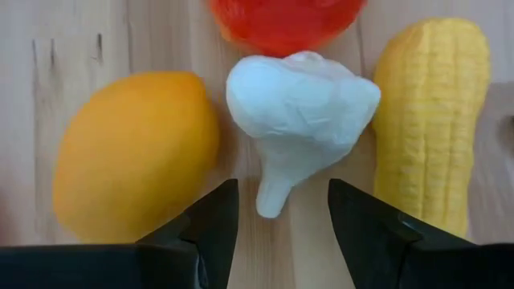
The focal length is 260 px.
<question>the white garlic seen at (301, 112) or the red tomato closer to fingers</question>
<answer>The white garlic</answer>
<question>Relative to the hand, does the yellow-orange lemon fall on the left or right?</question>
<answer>Left</answer>
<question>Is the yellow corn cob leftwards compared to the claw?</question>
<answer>No</answer>
